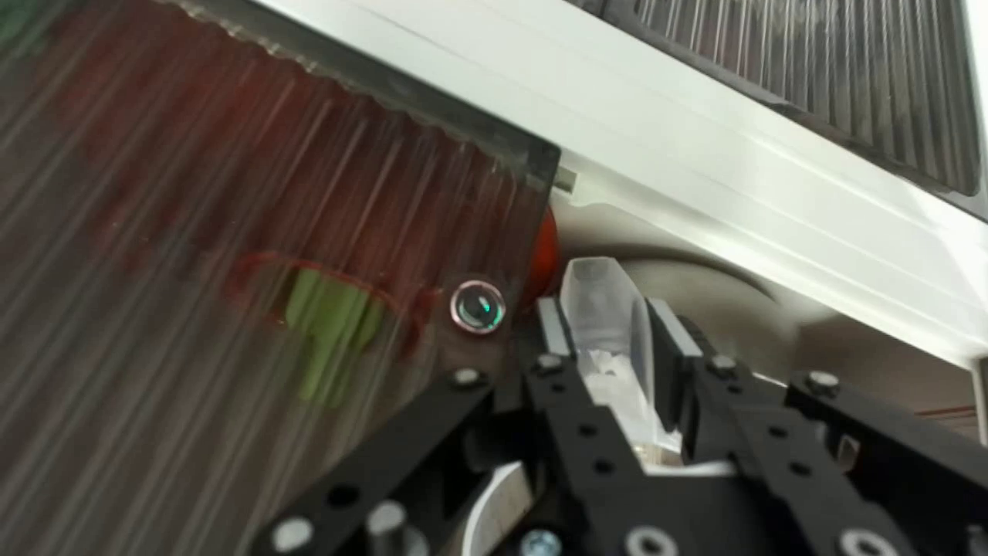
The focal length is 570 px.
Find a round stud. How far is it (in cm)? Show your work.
Pixel: (477, 307)
Edge pixels: (451, 296), (503, 317)
Span in pixels = √((503 - 451)² + (317 - 296)²) = 56 px
True span ≈ 1.5 cm
Distance = focal length · true span / span in pixels = 570 · 1.5 / 56 = 15.3 cm
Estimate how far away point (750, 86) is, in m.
0.23
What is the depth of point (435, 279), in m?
0.16
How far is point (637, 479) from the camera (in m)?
0.09
